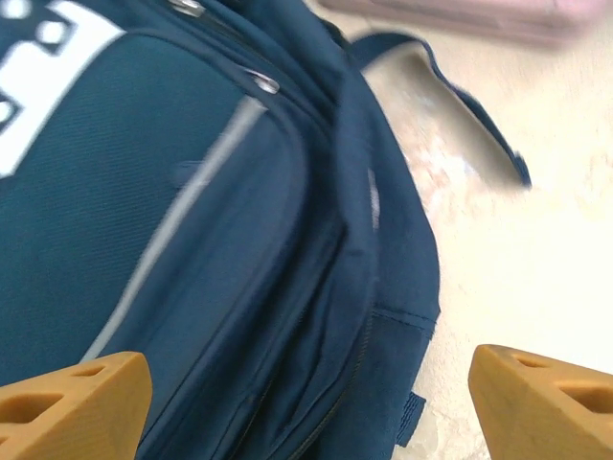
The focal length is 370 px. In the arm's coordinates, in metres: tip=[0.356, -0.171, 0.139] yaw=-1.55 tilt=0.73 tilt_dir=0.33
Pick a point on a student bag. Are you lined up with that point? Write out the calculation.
Student bag: at (192, 240)
Going straight down, the gripper lands at: (339, 347)
Gap right in the picture ≈ -0.067 m
Gap up in the picture ≈ 0.044 m
Picture right, in the arm's axes = (cos(yaw), sin(yaw)) = (cos(-1.55), sin(-1.55)) = (0.021, -1.000)
Picture up, in the arm's axes = (-sin(yaw), cos(yaw)) = (1.000, 0.021)
Move = gap right × picture right + gap up × picture up = -0.067 × (0.021, -1.000) + 0.044 × (1.000, 0.021) = (0.043, 0.068) m
Target = tip + move = (0.356, -0.171) + (0.043, 0.068) = (0.399, -0.103) m
Length of the move = √(0.043² + 0.068²) = 0.080 m
Lined up (within 0.02 m)? 0.080 ≥ 0.02, so no
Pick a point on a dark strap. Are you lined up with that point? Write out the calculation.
Dark strap: at (481, 112)
Going straight down, the gripper lands at: (339, 347)
Gap right in the picture ≈ 0.071 m
Gap up in the picture ≈ 0.120 m
Picture right, in the arm's axes = (cos(yaw), sin(yaw)) = (cos(-1.55), sin(-1.55)) = (0.021, -1.000)
Picture up, in the arm's axes = (-sin(yaw), cos(yaw)) = (1.000, 0.021)
Move = gap right × picture right + gap up × picture up = 0.071 × (0.021, -1.000) + 0.120 × (1.000, 0.021) = (0.121, -0.068) m
Target = tip + move = (0.356, -0.171) + (0.121, -0.068) = (0.477, -0.239) m
Length of the move = √(0.121² + (-0.068)²) = 0.139 m
Lined up (within 0.02 m)? 0.139 ≥ 0.02, so no
